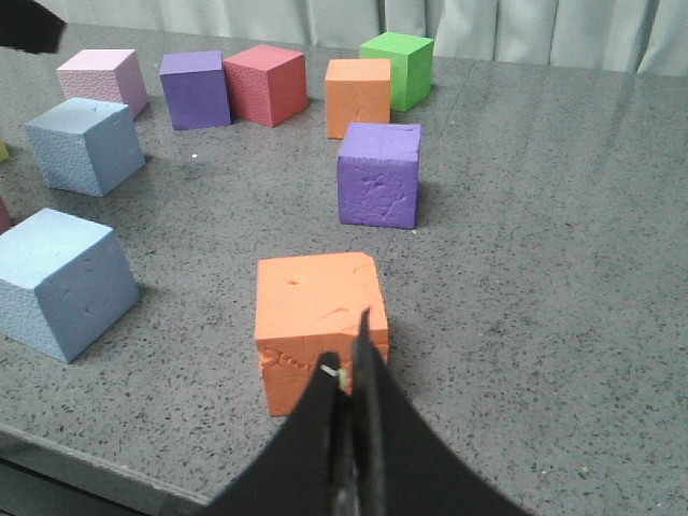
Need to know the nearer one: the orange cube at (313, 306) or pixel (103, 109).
The orange cube at (313, 306) is closer.
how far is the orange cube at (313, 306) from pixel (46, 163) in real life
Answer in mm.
~326 millimeters
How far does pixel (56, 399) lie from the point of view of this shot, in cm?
About 29.4 centimeters from the camera.
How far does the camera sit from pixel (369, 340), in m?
About 0.115 meters.
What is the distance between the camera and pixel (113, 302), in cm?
The depth is 33.2 centimeters.
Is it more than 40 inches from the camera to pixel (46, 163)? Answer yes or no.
No
